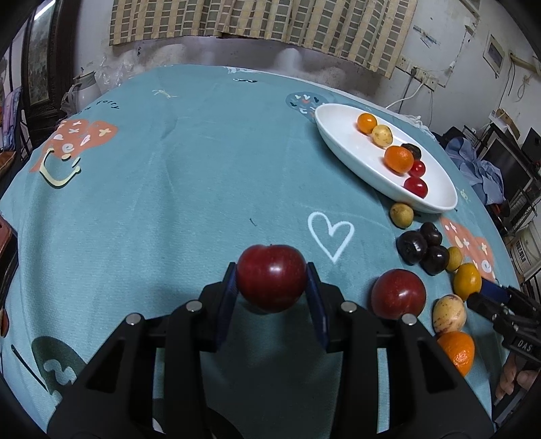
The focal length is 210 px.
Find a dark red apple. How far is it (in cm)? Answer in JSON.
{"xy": [271, 275], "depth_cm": 9.4}
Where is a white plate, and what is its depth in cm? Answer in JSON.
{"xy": [442, 192], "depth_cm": 24.3}
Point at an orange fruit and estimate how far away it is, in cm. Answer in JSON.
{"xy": [399, 159], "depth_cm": 23.7}
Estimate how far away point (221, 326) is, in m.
0.071
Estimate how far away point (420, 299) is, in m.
0.102
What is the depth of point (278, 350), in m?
0.100
